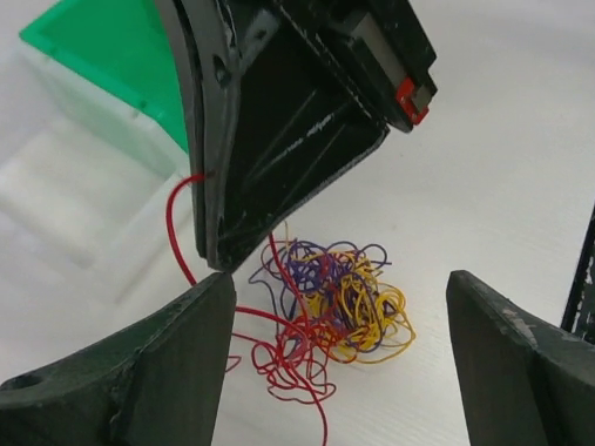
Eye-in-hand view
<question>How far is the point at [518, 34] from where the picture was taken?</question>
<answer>0.500m</answer>
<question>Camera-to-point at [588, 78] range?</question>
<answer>0.476m</answer>
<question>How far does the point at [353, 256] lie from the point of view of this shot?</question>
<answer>0.375m</answer>
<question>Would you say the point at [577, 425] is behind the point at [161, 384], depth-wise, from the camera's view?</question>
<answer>no</answer>
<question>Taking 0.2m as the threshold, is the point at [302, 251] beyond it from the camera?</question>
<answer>yes</answer>
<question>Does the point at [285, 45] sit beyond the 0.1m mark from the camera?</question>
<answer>yes</answer>
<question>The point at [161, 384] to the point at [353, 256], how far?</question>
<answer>0.290m</answer>
